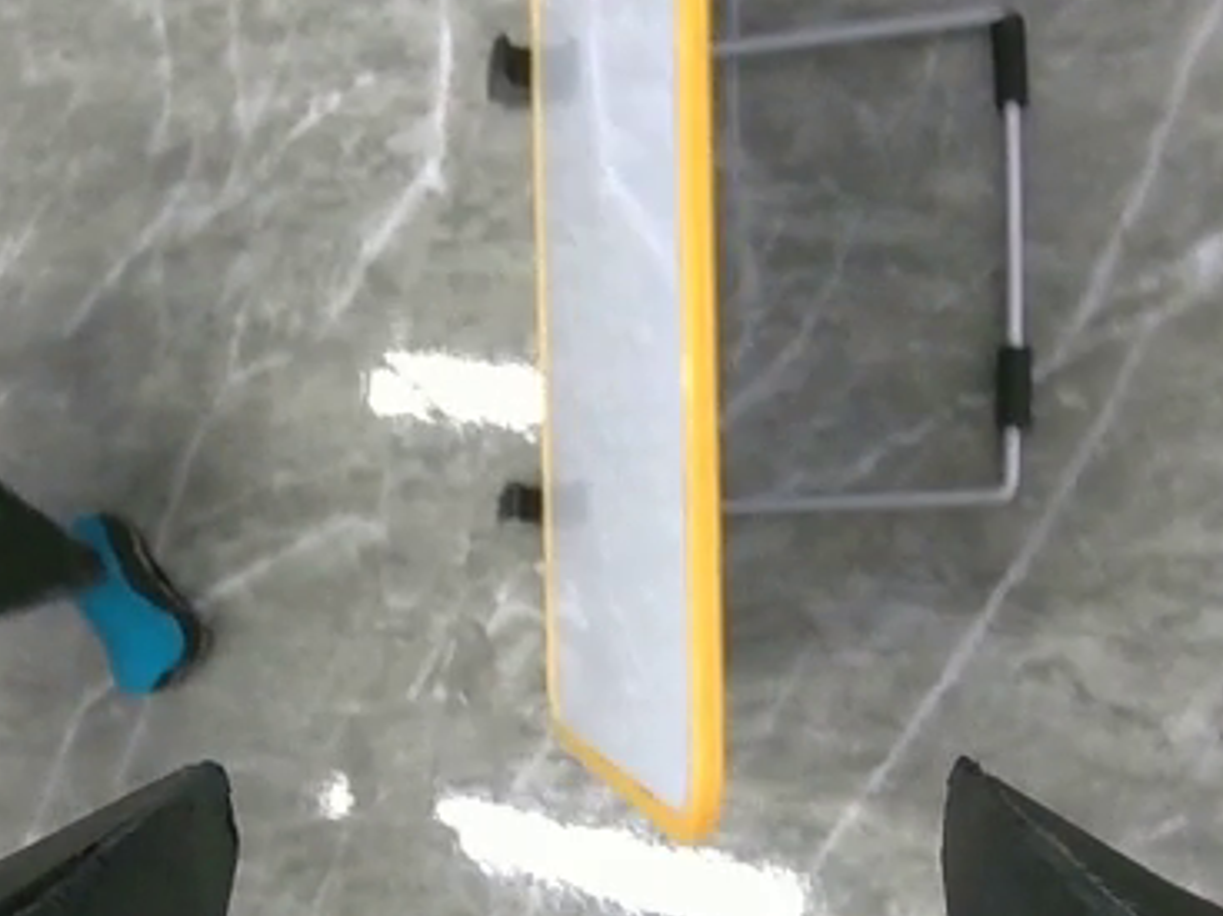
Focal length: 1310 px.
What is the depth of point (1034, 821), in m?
0.12
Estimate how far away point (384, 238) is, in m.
0.48
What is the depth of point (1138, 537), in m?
0.40
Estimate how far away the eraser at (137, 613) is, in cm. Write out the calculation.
Real size: about 7.5 cm
Edge pixels: (88, 514), (171, 681)
Size in the image = sqrt((171 - 88)^2 + (681 - 514)^2) = 186 px
Distance = focal length * real size / size in the image = 1310 * 7.5 / 186 = 52.8 cm
